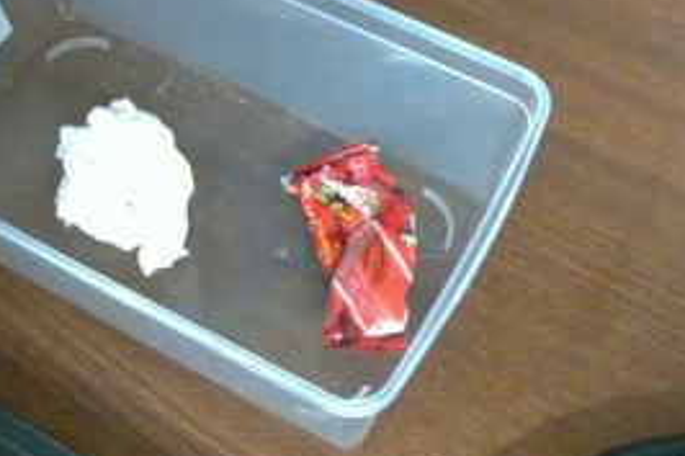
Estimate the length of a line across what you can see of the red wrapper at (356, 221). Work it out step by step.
True size ≈ 11.0 cm
Endpoints: (340, 152), (387, 350)
Size in pixels = √((387 − 340)² + (350 − 152)²) = 204 px
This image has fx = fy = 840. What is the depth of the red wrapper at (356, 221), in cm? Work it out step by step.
Depth = focal length × true size / size in pixels = 840 × 11.0 / 204 = 45.3 cm
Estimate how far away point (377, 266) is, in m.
0.411
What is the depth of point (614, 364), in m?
0.427
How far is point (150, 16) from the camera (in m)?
0.483
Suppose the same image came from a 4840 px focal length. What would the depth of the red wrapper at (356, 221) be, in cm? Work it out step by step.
Depth = focal length × true size / size in pixels = 4840 × 11.0 / 204 = 261.0 cm
